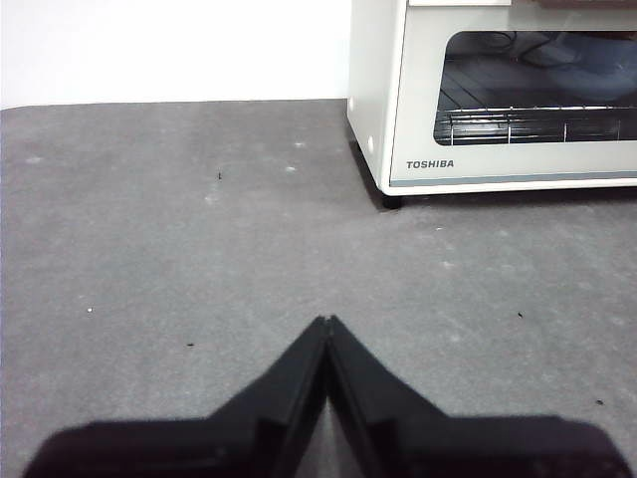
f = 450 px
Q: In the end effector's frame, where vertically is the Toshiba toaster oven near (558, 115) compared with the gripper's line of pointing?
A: Up: 1.4 inches.
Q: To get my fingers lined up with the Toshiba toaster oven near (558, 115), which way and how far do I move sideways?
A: Right: 7.7 inches.
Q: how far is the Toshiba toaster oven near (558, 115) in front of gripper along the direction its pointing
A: 11.5 inches.
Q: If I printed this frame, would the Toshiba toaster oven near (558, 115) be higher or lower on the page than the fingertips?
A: Higher.
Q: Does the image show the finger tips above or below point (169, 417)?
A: Above.
